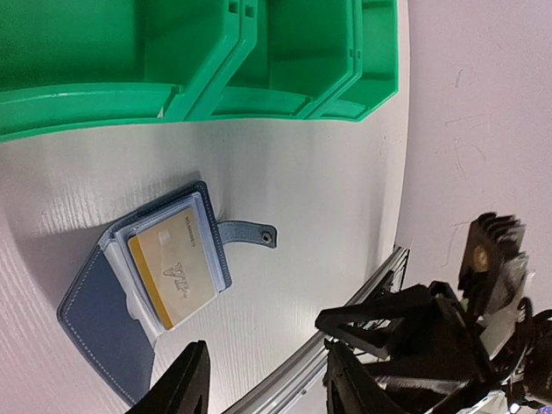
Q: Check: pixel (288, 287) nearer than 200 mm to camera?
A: nope
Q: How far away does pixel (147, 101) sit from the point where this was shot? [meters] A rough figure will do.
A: 0.14 m
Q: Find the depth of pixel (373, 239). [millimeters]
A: 567 mm
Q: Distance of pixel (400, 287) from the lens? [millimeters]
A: 772 mm
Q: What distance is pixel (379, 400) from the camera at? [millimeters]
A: 60 mm
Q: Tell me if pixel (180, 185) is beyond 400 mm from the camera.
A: nope
